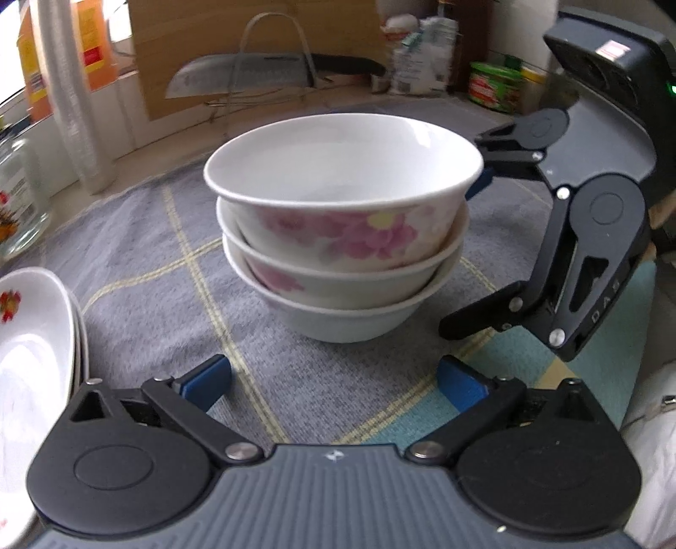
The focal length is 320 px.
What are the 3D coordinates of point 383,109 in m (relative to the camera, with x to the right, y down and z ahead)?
(0.070, -0.244, 0.398)

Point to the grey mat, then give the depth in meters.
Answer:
[139, 296], 0.175 meters

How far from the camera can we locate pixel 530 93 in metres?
0.432

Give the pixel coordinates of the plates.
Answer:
(37, 358)

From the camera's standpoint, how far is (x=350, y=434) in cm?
12.7

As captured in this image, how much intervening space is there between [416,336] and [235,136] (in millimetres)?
311

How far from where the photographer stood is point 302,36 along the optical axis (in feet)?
1.011

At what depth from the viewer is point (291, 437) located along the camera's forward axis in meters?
0.126

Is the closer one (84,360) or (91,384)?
(91,384)

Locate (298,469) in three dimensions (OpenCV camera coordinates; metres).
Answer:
(-0.007, 0.035, 0.051)

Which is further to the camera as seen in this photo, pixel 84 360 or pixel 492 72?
pixel 492 72

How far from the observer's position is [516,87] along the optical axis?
411mm

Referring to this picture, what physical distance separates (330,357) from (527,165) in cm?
15.7

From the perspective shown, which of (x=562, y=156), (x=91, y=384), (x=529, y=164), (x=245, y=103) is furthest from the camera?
(x=245, y=103)

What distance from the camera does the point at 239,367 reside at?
14.8 cm

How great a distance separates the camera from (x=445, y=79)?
1.445ft

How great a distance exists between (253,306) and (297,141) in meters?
0.094

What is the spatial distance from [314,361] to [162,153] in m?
0.333

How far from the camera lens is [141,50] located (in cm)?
22.1
